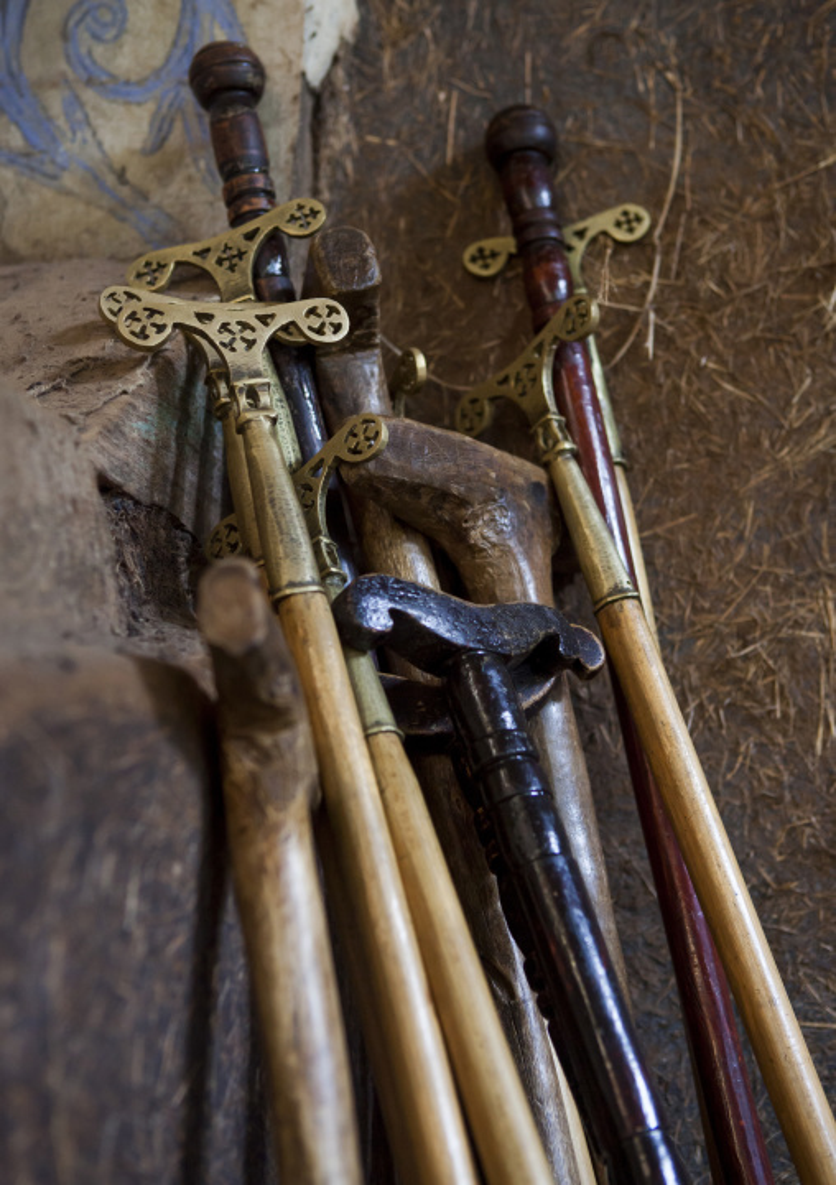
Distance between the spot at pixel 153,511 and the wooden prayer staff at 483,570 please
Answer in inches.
From the spot at pixel 153,511 to the wooden prayer staff at 483,570 it is 7.1 in.
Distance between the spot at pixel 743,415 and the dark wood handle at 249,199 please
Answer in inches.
From the spot at pixel 743,415 to the dark wood handle at 249,199 it is 12.9 in.
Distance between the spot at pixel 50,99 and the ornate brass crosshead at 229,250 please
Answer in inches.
From the spot at pixel 50,99 to the ornate brass crosshead at 229,250 it is 9.6 in.
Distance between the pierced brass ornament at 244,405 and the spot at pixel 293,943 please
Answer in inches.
From the pierced brass ornament at 244,405 to the spot at pixel 293,943 it is 11.7 in.
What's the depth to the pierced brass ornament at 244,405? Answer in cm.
The pierced brass ornament at 244,405 lies at roughly 79.8 cm from the camera.
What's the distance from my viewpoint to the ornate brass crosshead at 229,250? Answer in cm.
The ornate brass crosshead at 229,250 is at a depth of 89.5 cm.
